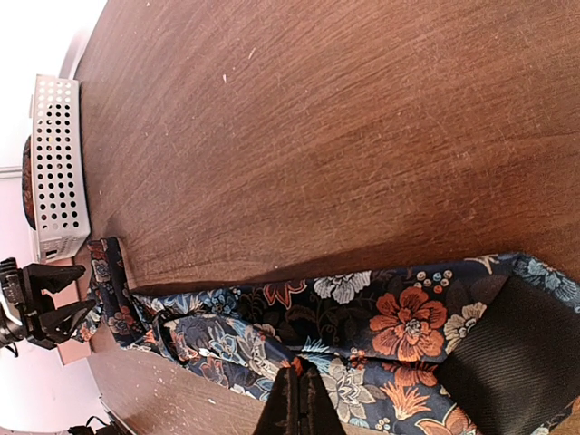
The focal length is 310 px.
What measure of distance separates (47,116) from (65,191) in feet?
0.413

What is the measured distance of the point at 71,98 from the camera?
1.248ft

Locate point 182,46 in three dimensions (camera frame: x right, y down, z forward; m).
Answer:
(-0.079, -0.120, 0.186)

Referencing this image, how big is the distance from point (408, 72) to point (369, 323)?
0.313 feet

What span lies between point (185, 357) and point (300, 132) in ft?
0.580

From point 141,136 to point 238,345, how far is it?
189 millimetres

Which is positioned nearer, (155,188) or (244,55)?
(244,55)

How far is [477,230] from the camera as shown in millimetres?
89

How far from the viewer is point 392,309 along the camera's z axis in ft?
0.349

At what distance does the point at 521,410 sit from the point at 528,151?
8.7 cm

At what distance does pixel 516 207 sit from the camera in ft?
0.262

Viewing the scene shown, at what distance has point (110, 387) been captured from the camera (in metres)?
0.505

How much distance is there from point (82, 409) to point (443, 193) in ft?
3.458

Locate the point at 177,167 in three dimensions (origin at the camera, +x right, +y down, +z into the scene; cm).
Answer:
(-8.0, -3.3, 19.7)

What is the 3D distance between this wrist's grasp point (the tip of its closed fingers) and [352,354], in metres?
0.037

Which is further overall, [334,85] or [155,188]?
[155,188]

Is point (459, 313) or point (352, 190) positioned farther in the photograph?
point (352, 190)

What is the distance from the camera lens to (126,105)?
256 mm

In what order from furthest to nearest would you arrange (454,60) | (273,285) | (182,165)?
(182,165) → (273,285) → (454,60)

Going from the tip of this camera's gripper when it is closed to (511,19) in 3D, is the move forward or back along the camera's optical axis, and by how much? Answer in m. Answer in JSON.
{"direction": "back", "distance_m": 0.022}

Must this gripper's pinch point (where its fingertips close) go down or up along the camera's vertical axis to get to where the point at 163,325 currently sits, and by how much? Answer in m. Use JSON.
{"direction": "down", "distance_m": 0.026}

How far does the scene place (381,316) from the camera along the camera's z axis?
0.360 ft

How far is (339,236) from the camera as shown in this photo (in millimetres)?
124

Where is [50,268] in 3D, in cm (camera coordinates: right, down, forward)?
(-31.9, 6.9, 31.0)

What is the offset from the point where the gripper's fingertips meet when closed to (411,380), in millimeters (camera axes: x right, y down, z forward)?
(42, 6, 5)

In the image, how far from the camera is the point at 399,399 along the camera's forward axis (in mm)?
101

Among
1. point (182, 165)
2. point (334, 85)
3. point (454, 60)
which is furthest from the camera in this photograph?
point (182, 165)
